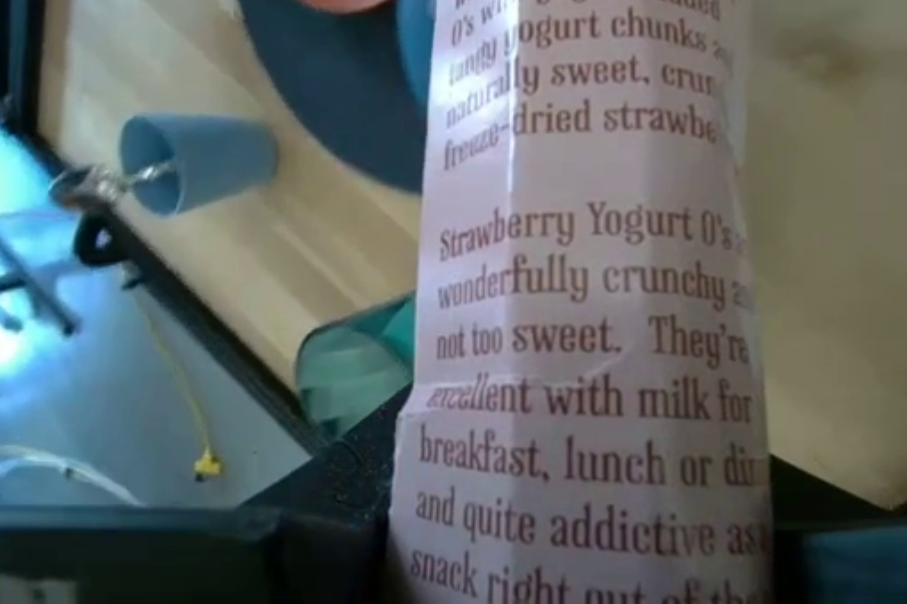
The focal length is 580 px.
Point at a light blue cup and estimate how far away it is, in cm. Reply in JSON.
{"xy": [218, 148], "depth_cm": 44.3}
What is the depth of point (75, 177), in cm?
42.5
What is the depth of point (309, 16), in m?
0.436
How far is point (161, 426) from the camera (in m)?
2.473
